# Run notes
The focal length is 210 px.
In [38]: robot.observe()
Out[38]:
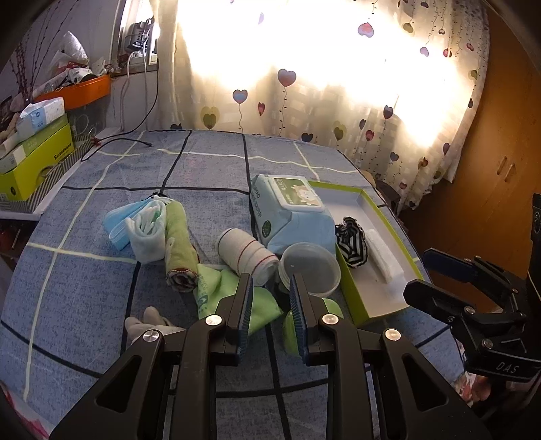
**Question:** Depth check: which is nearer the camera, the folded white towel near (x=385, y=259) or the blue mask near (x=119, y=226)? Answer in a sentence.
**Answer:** Of the blue mask near (x=119, y=226) and the folded white towel near (x=385, y=259), the one nearer the lens is the blue mask.

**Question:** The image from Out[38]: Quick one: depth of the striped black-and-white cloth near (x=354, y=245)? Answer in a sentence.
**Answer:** The camera is separated from the striped black-and-white cloth near (x=354, y=245) by 30.6 centimeters.

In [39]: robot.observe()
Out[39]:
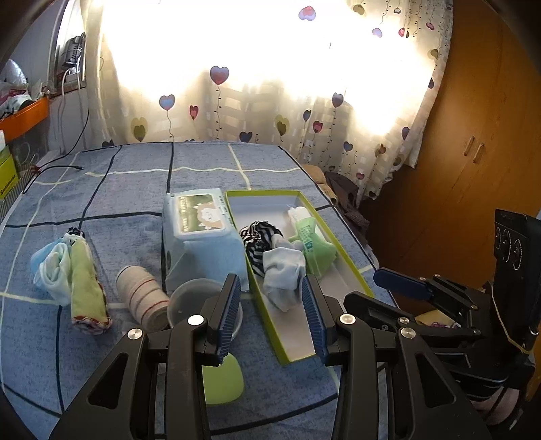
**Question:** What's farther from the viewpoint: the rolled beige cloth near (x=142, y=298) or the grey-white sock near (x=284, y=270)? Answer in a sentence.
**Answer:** Between the rolled beige cloth near (x=142, y=298) and the grey-white sock near (x=284, y=270), the more distant from the lens is the grey-white sock.

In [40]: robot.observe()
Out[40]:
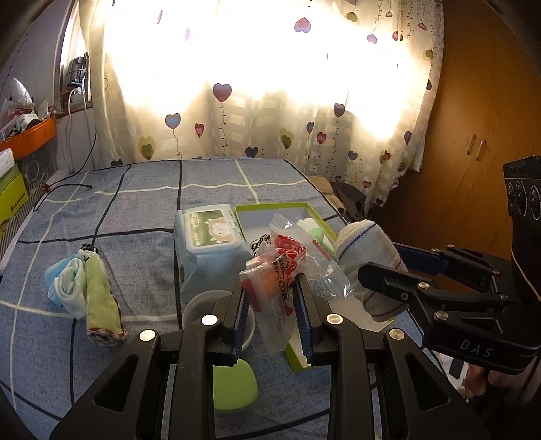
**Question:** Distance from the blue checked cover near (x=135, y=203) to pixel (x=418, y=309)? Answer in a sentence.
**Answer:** The distance from pixel (x=418, y=309) to the blue checked cover near (x=135, y=203) is 47.7 centimeters.

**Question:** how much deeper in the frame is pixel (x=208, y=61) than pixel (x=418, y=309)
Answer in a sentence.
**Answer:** The offset in depth of pixel (x=208, y=61) relative to pixel (x=418, y=309) is 38.1 centimeters.

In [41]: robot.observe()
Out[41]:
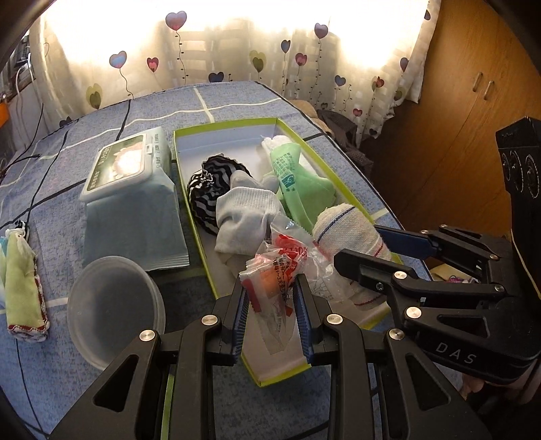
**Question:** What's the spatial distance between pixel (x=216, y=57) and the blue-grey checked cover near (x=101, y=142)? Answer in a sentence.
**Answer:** The straight-line distance between pixel (x=216, y=57) and the blue-grey checked cover near (x=101, y=142) is 38.9 centimeters.

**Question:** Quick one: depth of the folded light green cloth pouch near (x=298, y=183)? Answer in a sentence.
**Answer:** From the viewpoint of this photo, the folded light green cloth pouch near (x=298, y=183) is 19.1 centimeters away.

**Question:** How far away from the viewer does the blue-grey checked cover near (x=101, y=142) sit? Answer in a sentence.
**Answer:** Along the camera's viewing axis, the blue-grey checked cover near (x=101, y=142) is 25.4 centimeters out.

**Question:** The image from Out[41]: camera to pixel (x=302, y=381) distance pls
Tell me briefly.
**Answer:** The camera sees pixel (x=302, y=381) at a depth of 12.6 centimeters.

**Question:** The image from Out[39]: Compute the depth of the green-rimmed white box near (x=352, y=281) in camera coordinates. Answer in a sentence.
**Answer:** Seen from the camera, the green-rimmed white box near (x=352, y=281) lies at a depth of 29.6 centimeters.

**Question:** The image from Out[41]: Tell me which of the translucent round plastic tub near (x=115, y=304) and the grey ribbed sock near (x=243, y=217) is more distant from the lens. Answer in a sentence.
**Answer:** In terms of distance to the camera, between the translucent round plastic tub near (x=115, y=304) and the grey ribbed sock near (x=243, y=217) the larger belongs to the grey ribbed sock.

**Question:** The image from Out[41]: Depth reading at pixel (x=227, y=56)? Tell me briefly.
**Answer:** The distance from the camera to pixel (x=227, y=56) is 43.3 centimeters.

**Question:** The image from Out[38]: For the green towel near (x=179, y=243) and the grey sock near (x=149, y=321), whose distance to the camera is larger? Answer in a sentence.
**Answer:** Between the green towel near (x=179, y=243) and the grey sock near (x=149, y=321), the greater distance from the camera belongs to the green towel.

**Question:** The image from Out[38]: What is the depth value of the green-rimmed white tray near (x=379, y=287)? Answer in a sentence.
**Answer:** Measured from the camera, the green-rimmed white tray near (x=379, y=287) is 28.7 centimeters away.

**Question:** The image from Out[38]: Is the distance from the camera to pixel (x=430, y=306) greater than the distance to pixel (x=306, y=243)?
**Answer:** No

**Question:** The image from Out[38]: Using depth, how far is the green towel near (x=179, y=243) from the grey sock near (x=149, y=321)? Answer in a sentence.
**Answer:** Measured point to point, the green towel near (x=179, y=243) and the grey sock near (x=149, y=321) are 9.1 centimeters apart.

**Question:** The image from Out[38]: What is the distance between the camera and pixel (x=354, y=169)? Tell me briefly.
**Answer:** The distance from the camera to pixel (x=354, y=169) is 57.1 centimeters.

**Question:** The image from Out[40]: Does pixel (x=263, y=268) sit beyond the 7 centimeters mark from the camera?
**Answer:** Yes

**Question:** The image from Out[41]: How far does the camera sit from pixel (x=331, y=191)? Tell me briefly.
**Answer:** The distance between the lens and pixel (x=331, y=191) is 21.2 centimeters.

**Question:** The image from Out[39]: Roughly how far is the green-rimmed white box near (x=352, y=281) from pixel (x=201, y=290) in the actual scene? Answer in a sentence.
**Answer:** From the green-rimmed white box near (x=352, y=281) to pixel (x=201, y=290) it is 22.3 centimeters.

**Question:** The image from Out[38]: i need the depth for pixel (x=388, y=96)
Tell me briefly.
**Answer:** The z-distance from the camera to pixel (x=388, y=96) is 64.2 centimeters.

